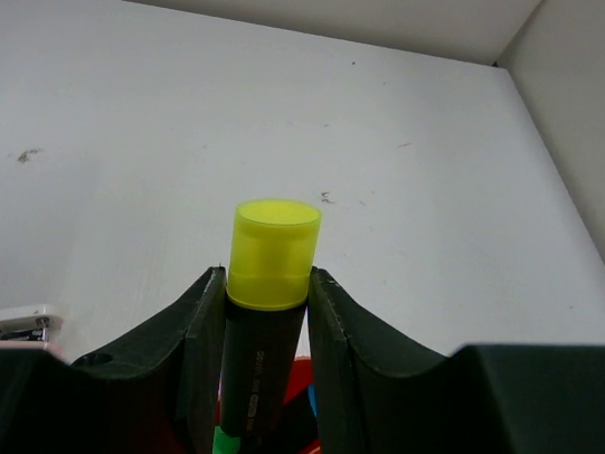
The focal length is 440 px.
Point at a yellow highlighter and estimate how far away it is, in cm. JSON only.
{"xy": [270, 274], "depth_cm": 12.2}
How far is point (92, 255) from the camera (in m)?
0.337
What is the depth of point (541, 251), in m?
0.428
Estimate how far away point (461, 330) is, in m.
0.359
